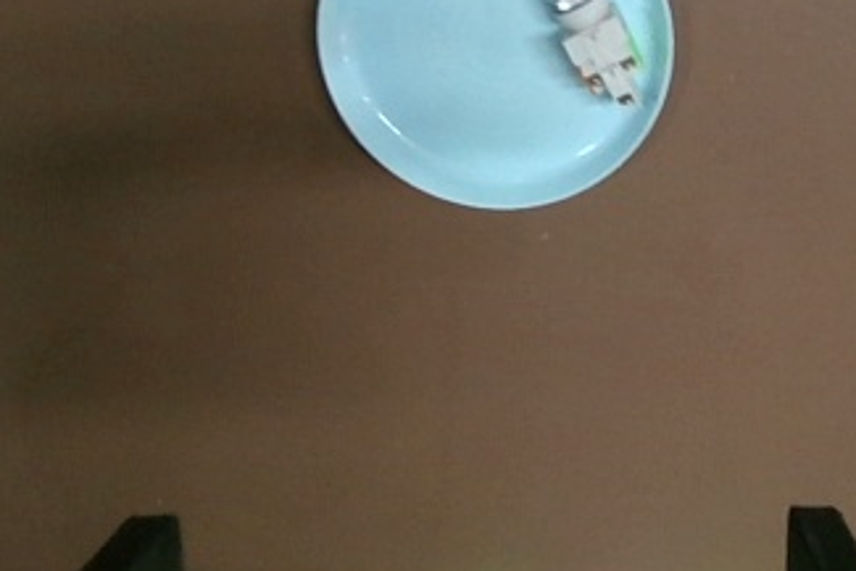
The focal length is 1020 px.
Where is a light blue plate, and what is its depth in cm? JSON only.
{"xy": [451, 77], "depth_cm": 54.8}
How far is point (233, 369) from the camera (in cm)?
63.3
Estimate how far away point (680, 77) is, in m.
0.543
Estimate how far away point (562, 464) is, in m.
0.645
